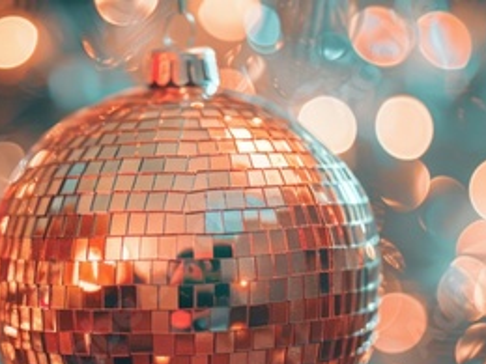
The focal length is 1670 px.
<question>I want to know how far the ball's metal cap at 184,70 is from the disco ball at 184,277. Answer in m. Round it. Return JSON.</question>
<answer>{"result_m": 0.05}</answer>
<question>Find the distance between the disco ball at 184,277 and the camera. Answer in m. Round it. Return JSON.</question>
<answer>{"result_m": 0.33}</answer>
